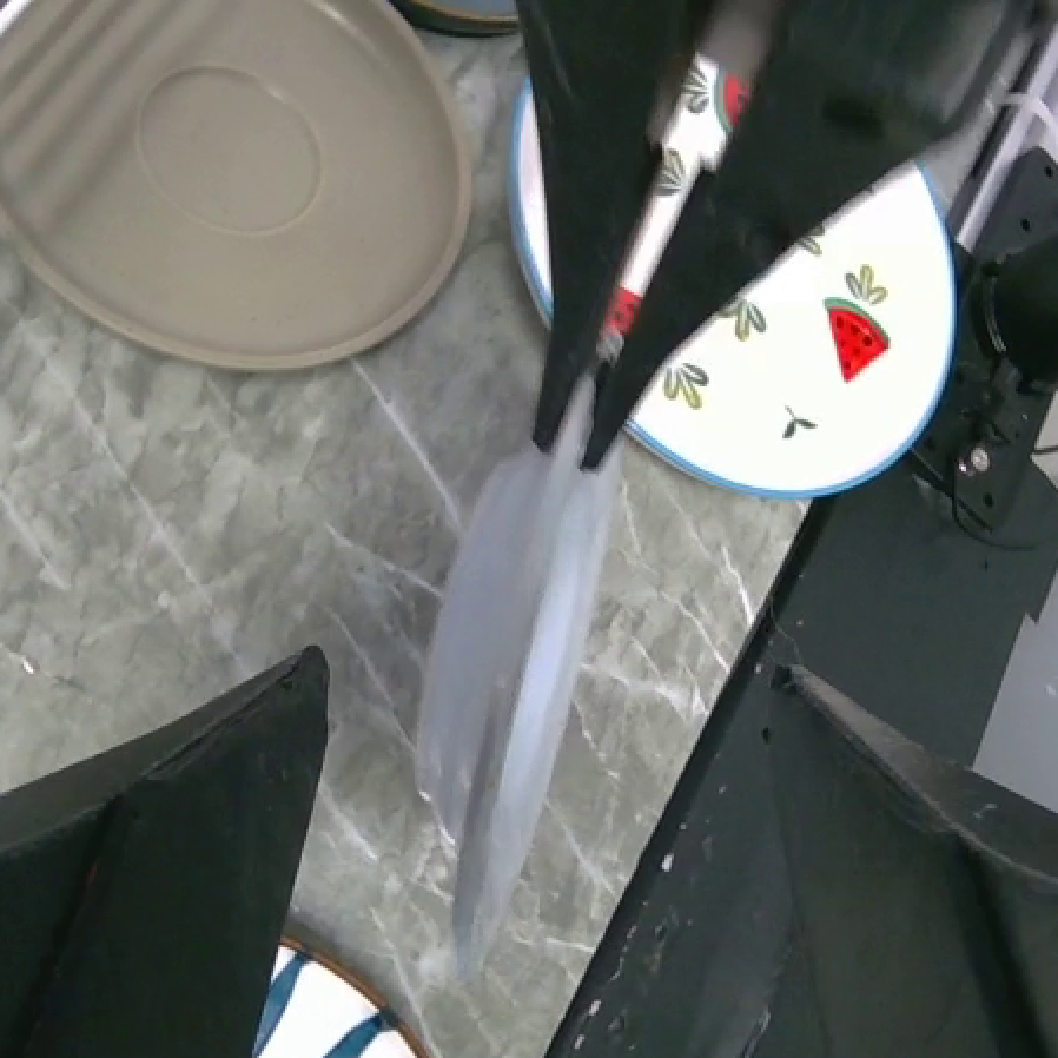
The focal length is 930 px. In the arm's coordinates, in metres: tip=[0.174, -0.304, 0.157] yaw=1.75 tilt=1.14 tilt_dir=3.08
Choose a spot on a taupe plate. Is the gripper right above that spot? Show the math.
Taupe plate: at (234, 177)
Spot straight below the gripper: (461, 695)
Gap right in the image ~ -0.047 m
Gap up in the image ~ 0.158 m
Image right, in the arm's axes = (cos(yaw), sin(yaw)) = (cos(1.75), sin(1.75)) = (-0.178, 0.984)
Image up, in the arm's axes = (-sin(yaw), cos(yaw)) = (-0.984, -0.178)
Move = gap right * image right + gap up * image up = -0.047 * (-0.178, 0.984) + 0.158 * (-0.984, -0.178) = (-0.147, -0.074) m
New position = tip + move = (0.174, -0.304) + (-0.147, -0.074) = (0.027, -0.378) m
Distance to move = sqrt((-0.147)**2 + (-0.074)**2) = 0.165 m
Lined up (within 0.02 m)? 0.165 >= 0.02, so no
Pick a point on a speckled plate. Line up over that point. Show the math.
Speckled plate: at (804, 389)
Spot straight below the gripper: (461, 695)
Gap right in the image ~ 0.169 m
Gap up in the image ~ 0.133 m
Image right, in the arm's axes = (cos(yaw), sin(yaw)) = (cos(1.75), sin(1.75)) = (-0.178, 0.984)
Image up, in the arm's axes = (-sin(yaw), cos(yaw)) = (-0.984, -0.178)
Move = gap right * image right + gap up * image up = 0.169 * (-0.178, 0.984) + 0.133 * (-0.984, -0.178) = (-0.161, 0.143) m
New position = tip + move = (0.174, -0.304) + (-0.161, 0.143) = (0.013, -0.161) m
Distance to move = sqrt((-0.161)**2 + 0.143**2) = 0.215 m
Lined up to begin with (within 0.02 m)? 0.215 >= 0.02, so no
